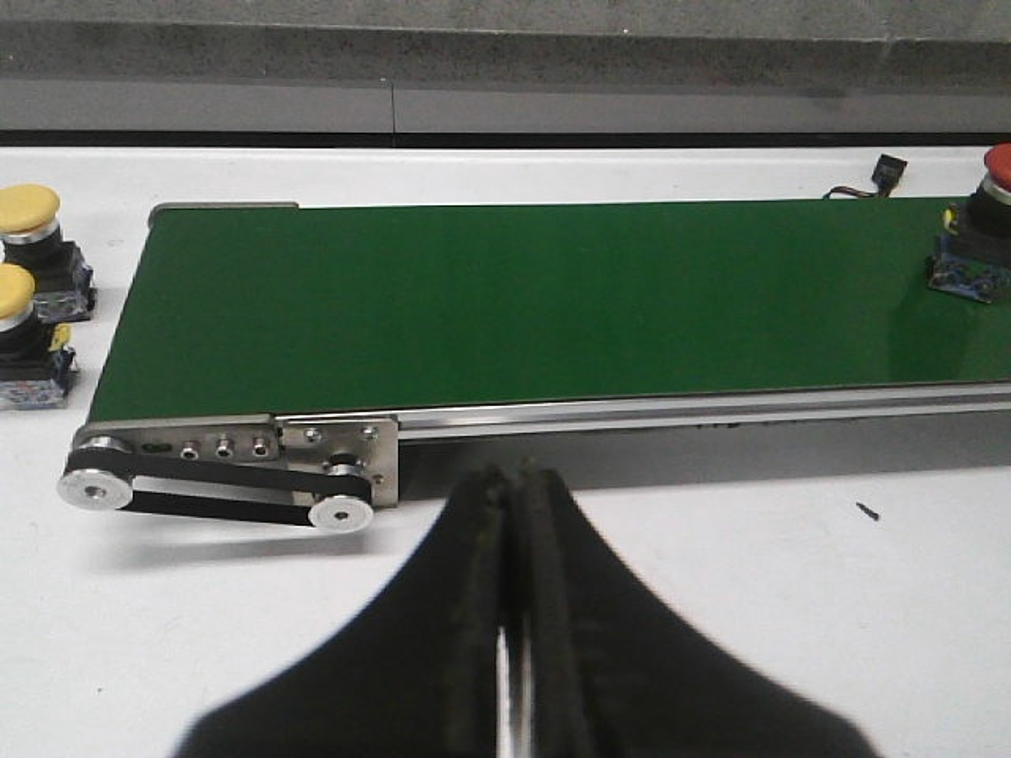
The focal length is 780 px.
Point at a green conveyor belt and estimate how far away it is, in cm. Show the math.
Pixel: (264, 308)
Edge pixels: (122, 316), (923, 282)
Span in the image = sqrt((923 - 122)^2 + (316 - 282)^2) = 802 px
Real span ≈ 41.6 cm
Distance from the camera = focal length * real span / span in the image = 780 * 41.6 / 802 = 40.5 cm
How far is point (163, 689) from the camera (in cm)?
32.1
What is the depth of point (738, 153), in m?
0.650
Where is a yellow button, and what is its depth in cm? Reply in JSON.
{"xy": [29, 206], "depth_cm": 41.7}
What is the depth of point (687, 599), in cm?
36.9
